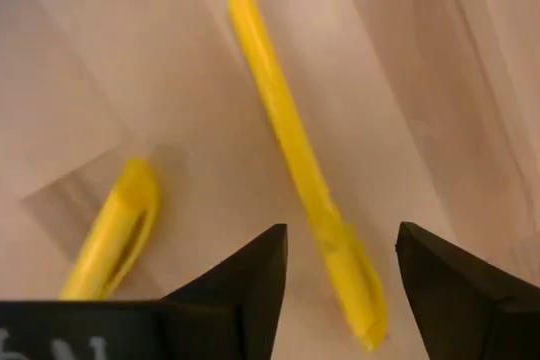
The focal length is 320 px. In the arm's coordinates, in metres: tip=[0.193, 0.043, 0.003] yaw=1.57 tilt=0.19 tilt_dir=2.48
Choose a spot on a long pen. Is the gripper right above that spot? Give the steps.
Long pen: pixel (302, 180)
Where the gripper would land: (341, 227)
Error right in the picture ≈ -0.013 m
Error up in the picture ≈ 0.017 m
Picture right, in the arm's axes = (cos(yaw), sin(yaw)) = (cos(1.57), sin(1.57)) = (0.001, 1.000)
Picture up, in the arm's axes = (-sin(yaw), cos(yaw)) = (-1.000, 0.001)
Move = error right · picture right + error up · picture up = -0.013 · (0.001, 1.000) + 0.017 · (-1.000, 0.001) = (-0.017, -0.013) m
New position = tip + move = (0.193, 0.043) + (-0.017, -0.013) = (0.176, 0.030) m
Distance to move = √((-0.017)² + (-0.013)²) = 0.021 m
Lined up (within 0.02 m)? 0.021 ≥ 0.02, so no
